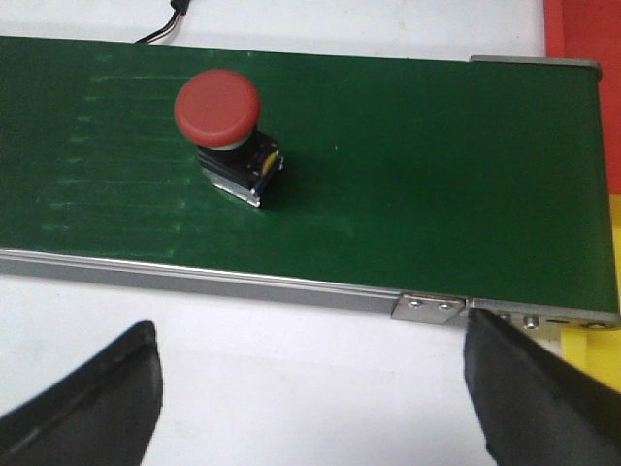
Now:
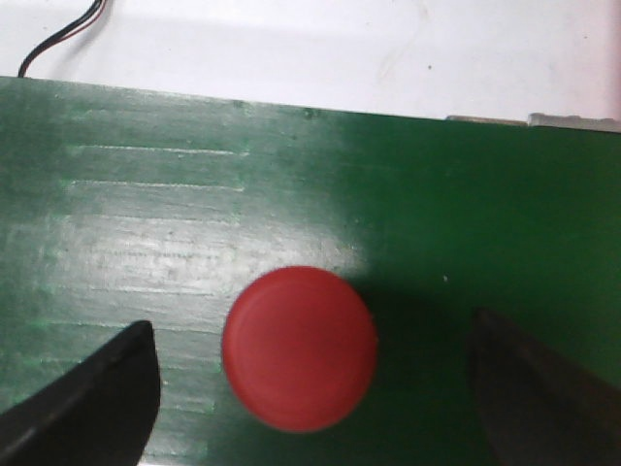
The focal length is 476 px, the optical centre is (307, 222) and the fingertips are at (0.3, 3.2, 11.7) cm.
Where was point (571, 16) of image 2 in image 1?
[507, 24]
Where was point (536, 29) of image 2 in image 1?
[482, 32]
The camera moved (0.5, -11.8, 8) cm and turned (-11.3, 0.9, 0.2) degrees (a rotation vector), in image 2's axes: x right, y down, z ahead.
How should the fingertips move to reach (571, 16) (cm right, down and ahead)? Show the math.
Same point in image 1: (507, 24)
Lens distortion: small
Without the rotation = (507, 24) rotated by (11.3, -0.9, -0.2) degrees = (519, -97)
Disparity in y = -97 - 16 = -113 px
Pixels from centre = -97 - 222 = -319 px
Depth = (focal length * move down - pixels from centre * move ahead) / disparity = (476 * (-11.8) - (-319) * 8) / (-113) = (-5616.8 - (-2552)) / (-113) = -3064.8 / (-113) = 27.1 cm
Right of the camera ~ 14.8 cm
Down from the camera ~ -11.6 cm
From the fingertips = (right, down, depth) - fingertips = (14.8, -11.6, 27.1) - (0.3, 3.2, 11.7) = (14.5, -14.8, 15.4) cm
Would the fingertips close on that exact spot? no
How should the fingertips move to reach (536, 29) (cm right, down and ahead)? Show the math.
Same point in image 1: (482, 32)
Lens distortion: small
Without the rotation = (482, 32) rotated by (11.3, -0.9, -0.2) degrees = (491, -87)
Disparity in y = -87 - 29 = -116 px
Pixels from centre = -87 - 222 = -309 px
Depth = (focal length * move down - pixels from centre * move ahead) / disparity = (476 * (-11.8) - (-309) * 8) / (-116) = (-5616.8 - (-2472)) / (-116) = -3144.8 / (-116) = 27.1 cm
Right of the camera ~ 12.9 cm
Down from the camera ~ -10.8 cm
From the fingertips = (right, down, depth) - fingertips = (12.9, -10.8, 27.1) - (0.3, 3.2, 11.7) = (12.6, -14.0, 15.4) cm
Would the fingertips close on that exact spot? no
